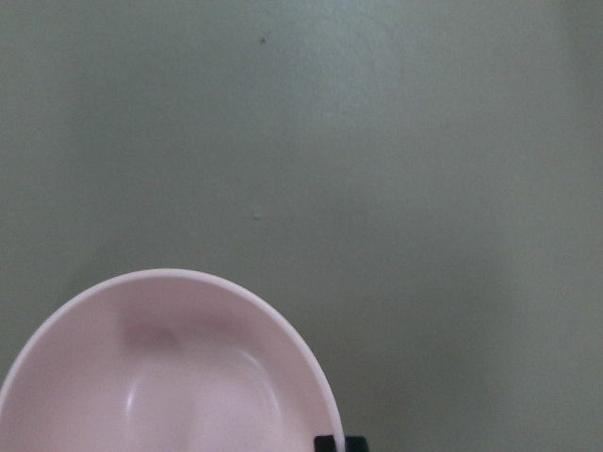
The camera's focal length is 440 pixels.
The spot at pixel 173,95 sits 231 mm from the camera.
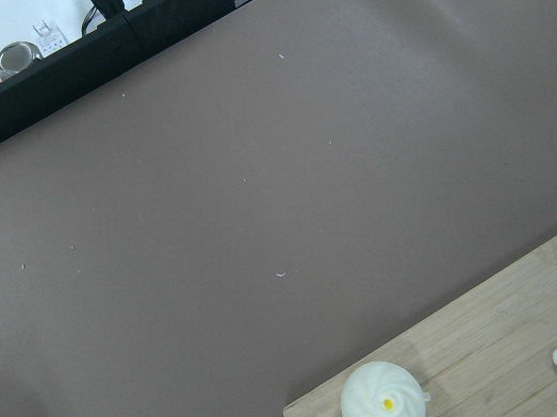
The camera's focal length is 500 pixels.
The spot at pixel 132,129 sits 484 mm from the camera.
